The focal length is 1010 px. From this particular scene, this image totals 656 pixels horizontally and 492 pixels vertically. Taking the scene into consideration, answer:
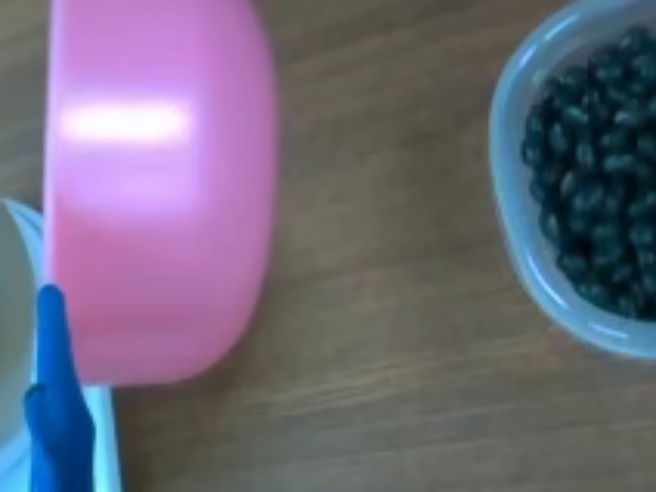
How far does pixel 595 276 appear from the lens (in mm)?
316

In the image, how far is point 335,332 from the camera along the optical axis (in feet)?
1.34

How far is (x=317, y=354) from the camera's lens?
407mm

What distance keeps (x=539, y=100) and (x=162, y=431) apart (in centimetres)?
19.5

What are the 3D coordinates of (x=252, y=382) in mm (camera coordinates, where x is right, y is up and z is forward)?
(-31, -55, 411)

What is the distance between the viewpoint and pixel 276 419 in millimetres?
403

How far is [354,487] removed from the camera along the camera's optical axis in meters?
0.39

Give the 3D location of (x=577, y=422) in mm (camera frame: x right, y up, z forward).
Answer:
(83, -62, 373)

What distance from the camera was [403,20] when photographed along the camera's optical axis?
1.448ft

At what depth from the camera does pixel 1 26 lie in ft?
1.67

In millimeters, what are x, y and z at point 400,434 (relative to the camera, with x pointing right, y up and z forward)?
(26, -71, 389)

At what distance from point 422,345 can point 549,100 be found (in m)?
0.10

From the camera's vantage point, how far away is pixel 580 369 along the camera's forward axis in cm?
37.9

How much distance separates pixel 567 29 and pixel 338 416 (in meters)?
0.16

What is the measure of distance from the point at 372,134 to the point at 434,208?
4.2 centimetres

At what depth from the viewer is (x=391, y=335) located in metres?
0.40
